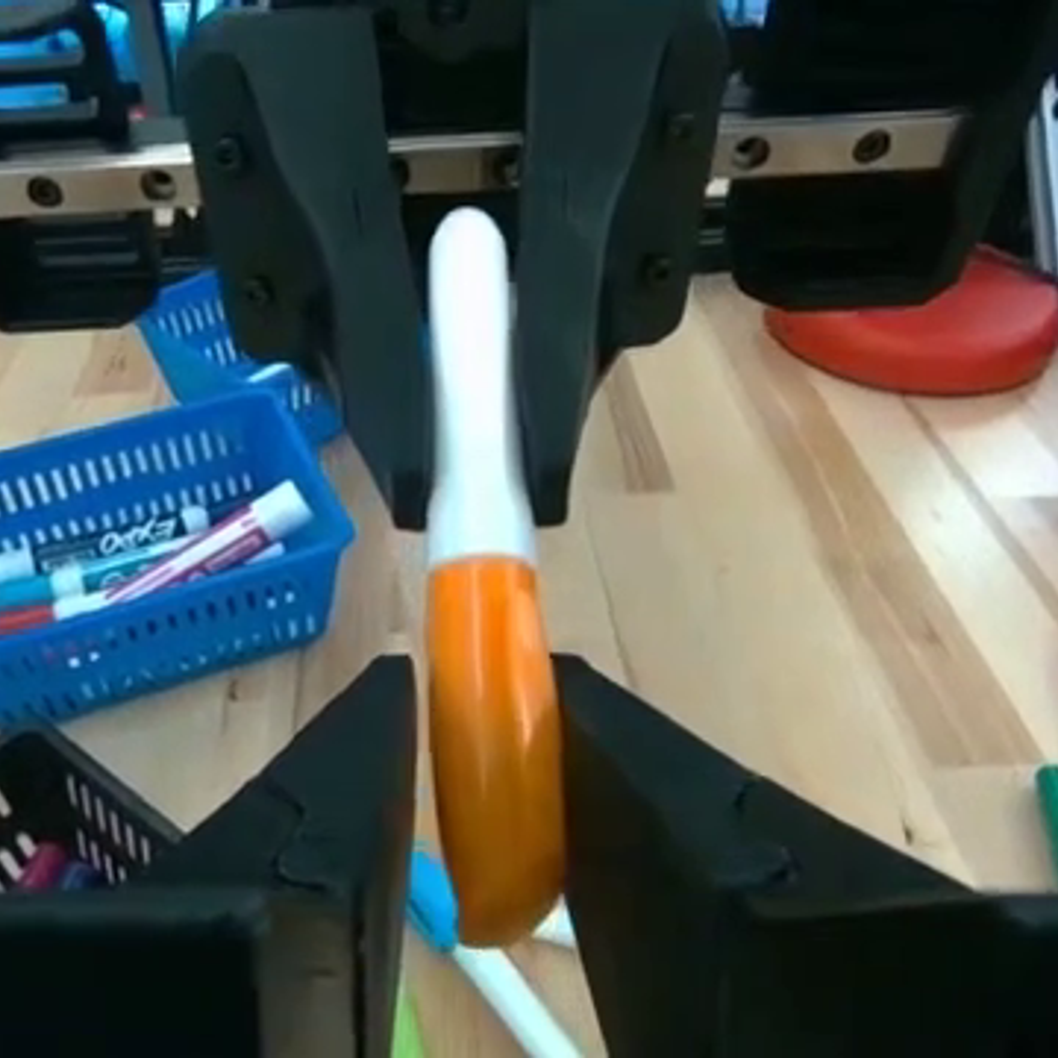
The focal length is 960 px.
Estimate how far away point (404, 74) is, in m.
0.152
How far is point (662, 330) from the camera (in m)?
0.168
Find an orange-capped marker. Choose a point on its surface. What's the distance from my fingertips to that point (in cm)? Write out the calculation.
Where the fingertips would meet: pixel (482, 705), depth ≈ 11.0 cm
Orange-capped marker: pixel (489, 656), depth ≈ 9.7 cm
Forward = object depth - fingertip depth = 9.7 - 11.0 = -1.3 cm
Right of the fingertips ≈ 0.0 cm
Down from the fingertips ≈ -0.7 cm
Straight-line distance = √(forward² + right² + down²) = √((-1.3)² + 0.0² + (-0.7)²) = 1.5 cm
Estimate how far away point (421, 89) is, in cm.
15.4
